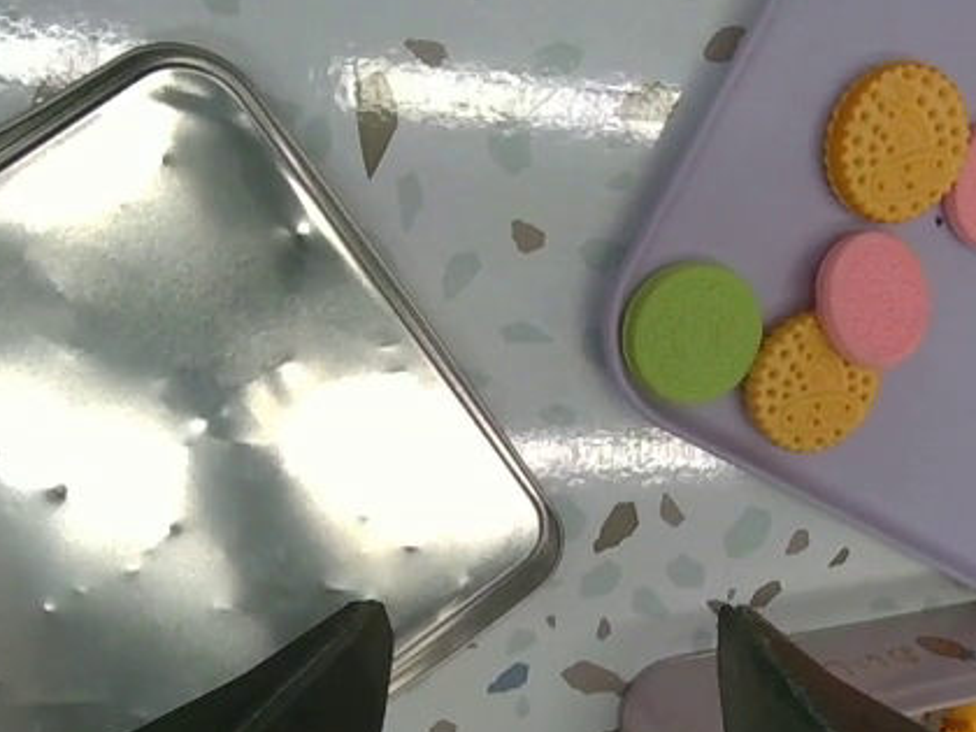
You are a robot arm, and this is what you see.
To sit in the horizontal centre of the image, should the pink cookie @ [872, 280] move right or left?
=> Left.
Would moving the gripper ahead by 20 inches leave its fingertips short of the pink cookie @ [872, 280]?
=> Nope.
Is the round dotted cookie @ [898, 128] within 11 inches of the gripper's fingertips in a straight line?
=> Yep.
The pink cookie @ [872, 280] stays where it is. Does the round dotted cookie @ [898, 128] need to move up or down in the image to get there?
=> Down.
